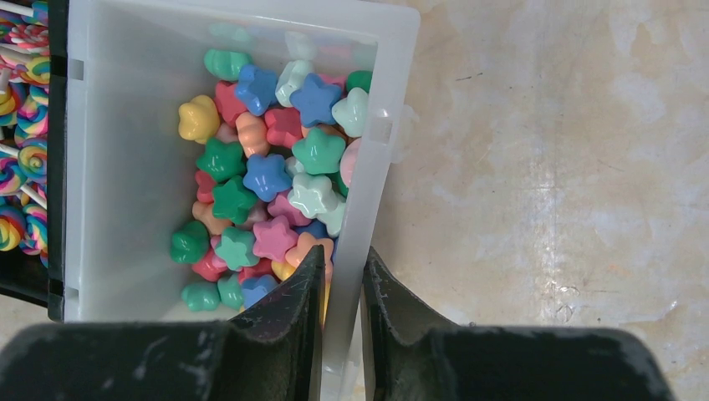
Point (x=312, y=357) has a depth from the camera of 7.6 cm.
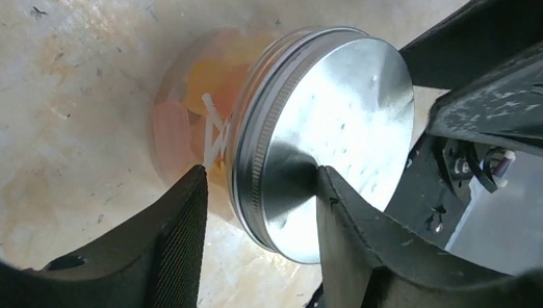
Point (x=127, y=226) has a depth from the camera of 9.6 cm.
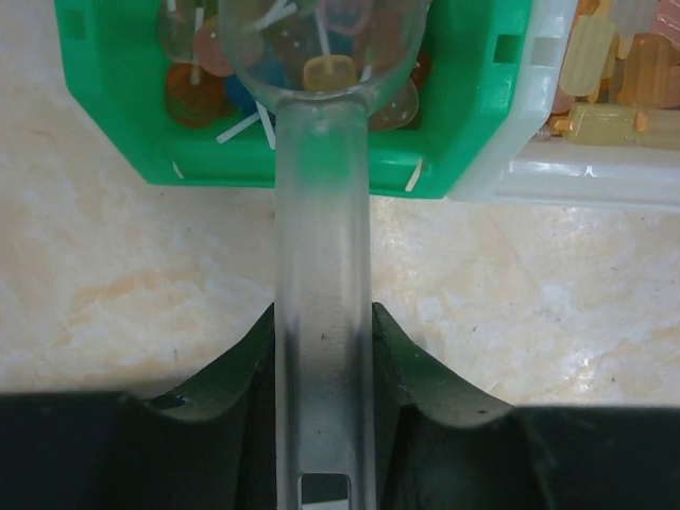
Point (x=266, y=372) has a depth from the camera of 9.3 cm.
